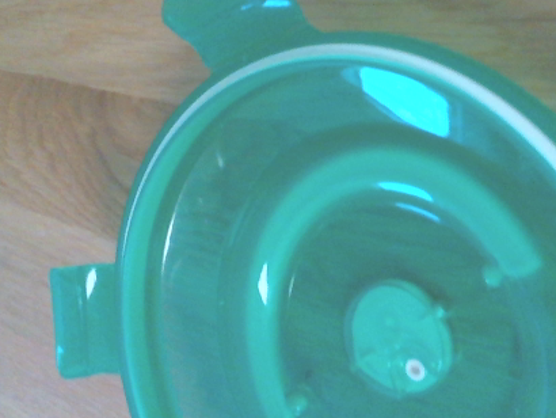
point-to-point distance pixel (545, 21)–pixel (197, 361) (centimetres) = 13.9
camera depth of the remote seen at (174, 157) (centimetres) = can't see any remote
